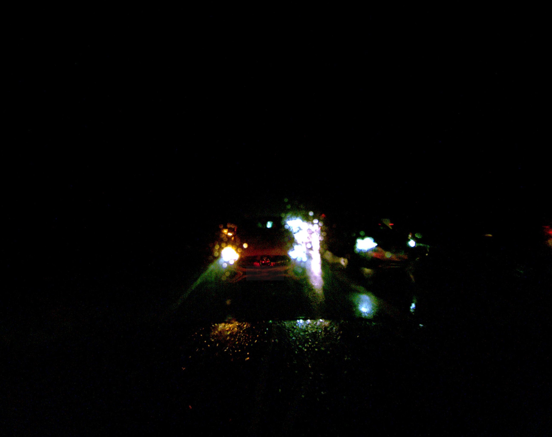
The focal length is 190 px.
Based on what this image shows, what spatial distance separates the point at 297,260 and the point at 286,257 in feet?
1.33

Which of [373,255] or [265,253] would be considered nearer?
[265,253]

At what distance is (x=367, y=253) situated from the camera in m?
4.95

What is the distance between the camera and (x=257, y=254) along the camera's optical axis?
3.91m

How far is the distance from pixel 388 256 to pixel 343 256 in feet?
4.31

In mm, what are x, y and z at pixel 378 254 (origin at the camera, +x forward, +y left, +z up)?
(4767, -2499, -826)

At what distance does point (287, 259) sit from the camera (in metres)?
3.91

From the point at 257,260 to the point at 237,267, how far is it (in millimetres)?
415

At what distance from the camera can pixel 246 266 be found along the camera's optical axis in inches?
149

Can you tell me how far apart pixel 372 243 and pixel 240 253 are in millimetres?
3340

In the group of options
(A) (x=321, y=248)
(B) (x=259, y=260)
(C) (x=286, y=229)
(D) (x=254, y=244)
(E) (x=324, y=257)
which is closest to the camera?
(B) (x=259, y=260)

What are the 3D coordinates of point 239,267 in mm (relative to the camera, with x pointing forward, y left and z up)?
(3688, 707, -880)

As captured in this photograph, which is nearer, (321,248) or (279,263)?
(279,263)

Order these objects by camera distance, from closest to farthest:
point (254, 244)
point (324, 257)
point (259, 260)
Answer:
point (259, 260) < point (254, 244) < point (324, 257)

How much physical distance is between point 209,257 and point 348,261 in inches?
200

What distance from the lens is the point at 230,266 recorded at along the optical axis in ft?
13.1

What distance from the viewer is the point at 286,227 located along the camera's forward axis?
5528 mm

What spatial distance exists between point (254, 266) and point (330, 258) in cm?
441

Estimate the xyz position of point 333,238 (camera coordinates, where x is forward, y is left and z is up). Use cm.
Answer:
(656, -190, -60)

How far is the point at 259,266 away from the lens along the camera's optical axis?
373 cm

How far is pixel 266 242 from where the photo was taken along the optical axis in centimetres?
469

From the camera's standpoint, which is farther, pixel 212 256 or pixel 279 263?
pixel 212 256

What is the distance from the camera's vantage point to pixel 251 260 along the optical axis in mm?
3772
